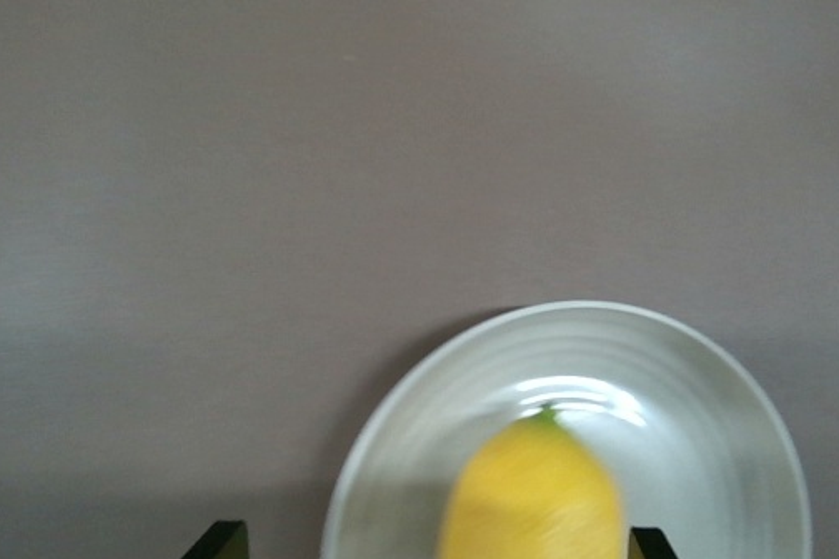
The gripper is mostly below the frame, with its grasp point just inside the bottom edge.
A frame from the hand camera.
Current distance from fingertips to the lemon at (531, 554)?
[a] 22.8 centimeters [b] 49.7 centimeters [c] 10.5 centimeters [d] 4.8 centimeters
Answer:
[d]
